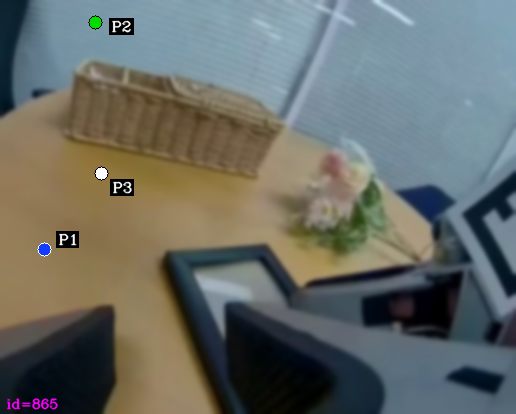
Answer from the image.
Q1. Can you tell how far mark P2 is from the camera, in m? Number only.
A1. 0.601

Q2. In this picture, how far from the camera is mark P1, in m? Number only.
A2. 0.151

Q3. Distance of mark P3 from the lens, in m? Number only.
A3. 0.250

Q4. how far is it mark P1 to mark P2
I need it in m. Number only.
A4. 0.833

